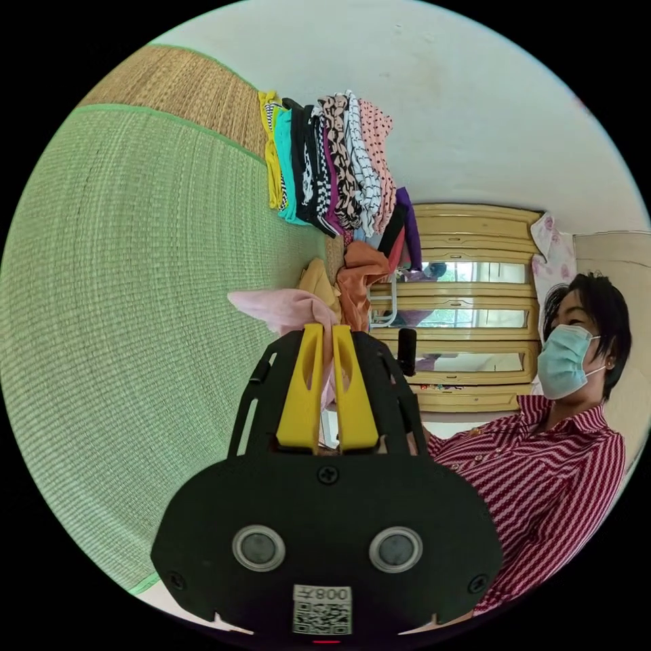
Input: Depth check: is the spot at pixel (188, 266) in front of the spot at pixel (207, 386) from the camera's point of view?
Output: Yes
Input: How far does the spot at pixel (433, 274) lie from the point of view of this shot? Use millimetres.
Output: Roughly 1265 mm
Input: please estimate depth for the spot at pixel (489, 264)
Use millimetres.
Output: Roughly 1073 mm
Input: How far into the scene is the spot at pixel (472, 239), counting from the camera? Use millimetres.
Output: Roughly 1048 mm
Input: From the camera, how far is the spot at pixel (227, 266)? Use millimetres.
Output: Roughly 296 mm
